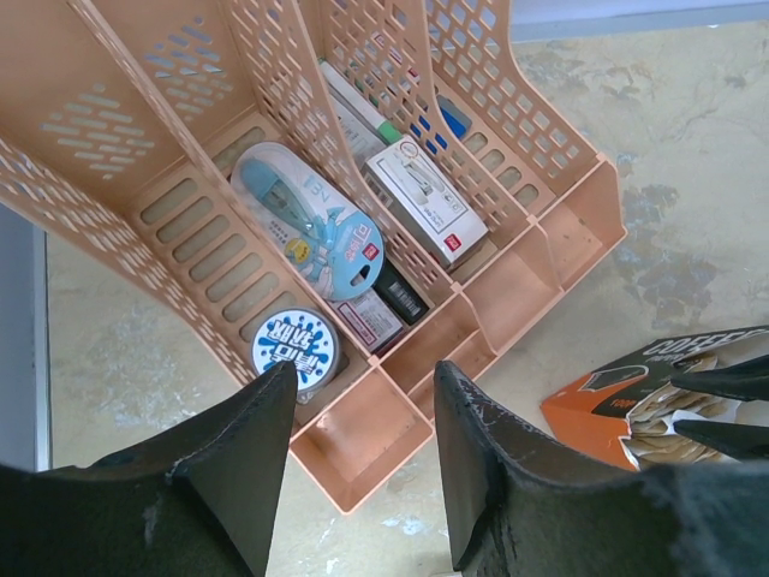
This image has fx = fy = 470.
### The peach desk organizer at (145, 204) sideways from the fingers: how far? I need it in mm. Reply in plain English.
I need to move sideways to line up with the peach desk organizer, and the move is 213 mm left.

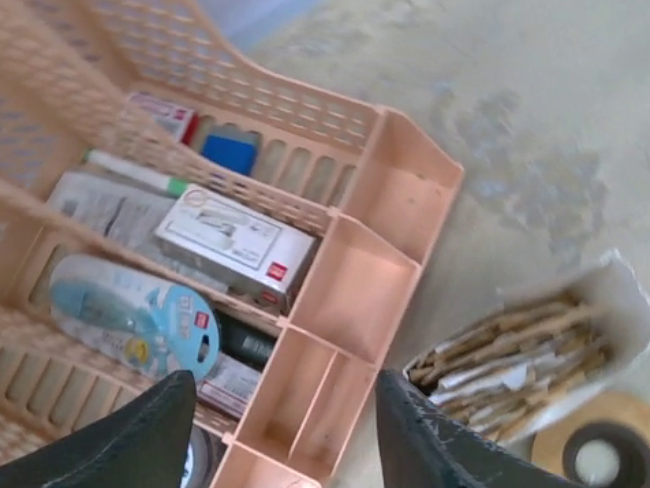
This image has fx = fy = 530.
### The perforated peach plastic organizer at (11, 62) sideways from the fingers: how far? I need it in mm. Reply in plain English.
I need to move sideways to line up with the perforated peach plastic organizer, and the move is 187 mm left.

